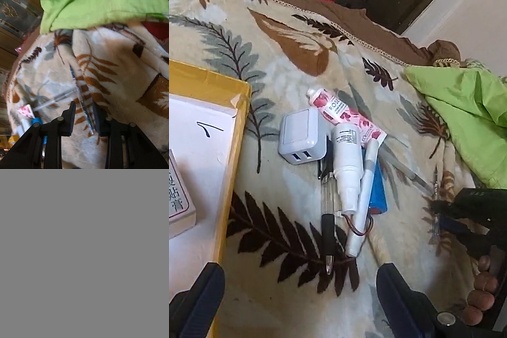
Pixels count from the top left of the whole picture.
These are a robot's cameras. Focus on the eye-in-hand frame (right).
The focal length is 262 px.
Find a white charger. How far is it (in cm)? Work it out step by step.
Pixel: (301, 136)
Edge pixels: (299, 164), (308, 107)
Size in pixels = sqrt((308 - 299)^2 + (164 - 107)^2) = 58 px
Real size ≈ 5.3 cm
Depth = focal length * real size / size in pixels = 262 * 5.3 / 58 = 23.9 cm
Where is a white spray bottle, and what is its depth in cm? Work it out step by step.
Pixel: (348, 163)
Edge pixels: (333, 169), (363, 167)
Size in pixels = sqrt((363 - 333)^2 + (169 - 167)^2) = 30 px
Real size ≈ 2.9 cm
Depth = focal length * real size / size in pixels = 262 * 2.9 / 30 = 25.3 cm
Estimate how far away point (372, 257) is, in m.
0.239
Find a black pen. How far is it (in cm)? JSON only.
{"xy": [328, 223], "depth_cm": 22.5}
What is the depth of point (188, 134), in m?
0.194
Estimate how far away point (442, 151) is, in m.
0.364
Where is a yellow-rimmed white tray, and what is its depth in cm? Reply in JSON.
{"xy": [234, 146], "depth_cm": 17.5}
